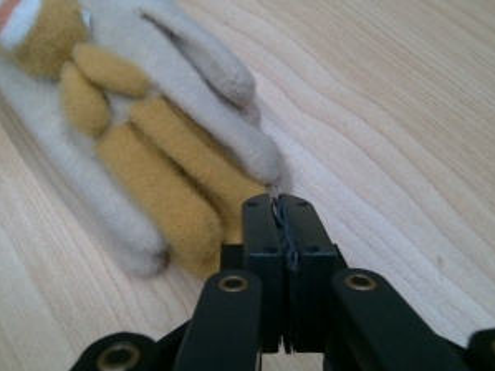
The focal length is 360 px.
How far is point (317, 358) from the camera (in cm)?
13.8
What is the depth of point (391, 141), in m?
0.175
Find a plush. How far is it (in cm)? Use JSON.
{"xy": [128, 88], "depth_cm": 14.0}
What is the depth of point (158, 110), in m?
0.143
